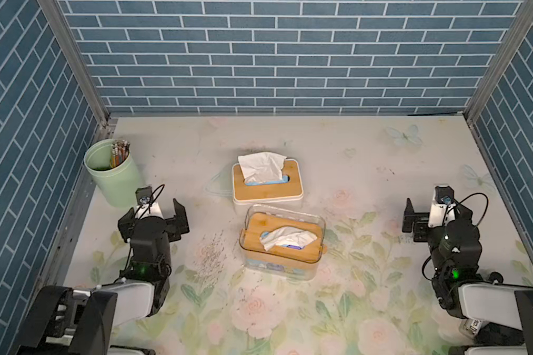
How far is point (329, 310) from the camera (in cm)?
85.2
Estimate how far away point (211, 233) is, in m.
0.974
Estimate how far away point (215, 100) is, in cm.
123.4
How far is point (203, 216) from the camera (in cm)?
100.7
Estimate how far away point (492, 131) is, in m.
1.174
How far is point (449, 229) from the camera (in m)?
0.708
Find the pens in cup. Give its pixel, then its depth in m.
(119, 151), 0.906 m
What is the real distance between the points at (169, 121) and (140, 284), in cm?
67.0
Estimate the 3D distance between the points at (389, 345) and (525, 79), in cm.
75.5
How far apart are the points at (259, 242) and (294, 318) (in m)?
0.179
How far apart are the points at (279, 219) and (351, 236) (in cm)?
19.7
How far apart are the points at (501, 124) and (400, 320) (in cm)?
65.4
